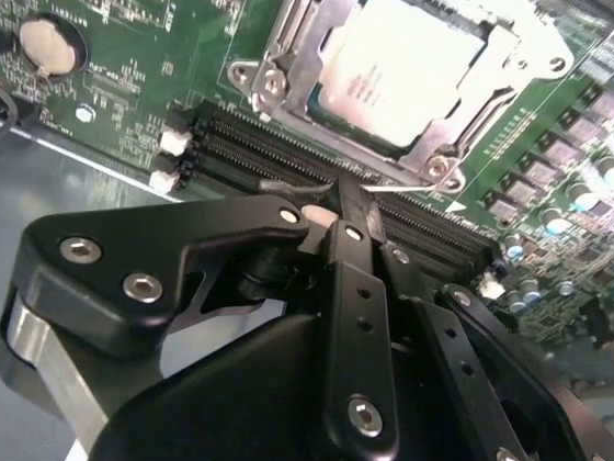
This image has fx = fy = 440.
Camera-to-spot at 531,233 range?
A. 9.2 centimeters
B. 4.5 centimeters
C. 19.0 centimeters
D. 39.3 centimeters
C
How far off is the spot at 523,300 from the spot at 275,60?
A. 28.4 centimeters
B. 15.8 centimeters
B
In this picture, how far from the camera is the spot at 76,366?
A. 2.9 centimeters
B. 6.5 centimeters
C. 4.3 centimeters
B
what is distance between the spot at 76,366 and the spot at 245,353
A. 0.6 centimeters
B. 0.3 centimeters
C. 2.5 centimeters
D. 1.2 centimeters
C
Find the distance between the spot at 523,300 and the camera.
A. 13.3 centimeters
B. 20.6 centimeters
C. 31.8 centimeters
D. 49.2 centimeters
B
Not the pixel distance, the real one: how far is the spot at 204,316 from the spot at 353,348?
A. 4.2 centimeters
B. 1.1 centimeters
C. 1.7 centimeters
D. 2.7 centimeters
A
Estimate the camera's range to the spot at 353,348.
A. 7.4 centimeters
B. 12.8 centimeters
C. 2.5 centimeters
D. 4.3 centimeters
A
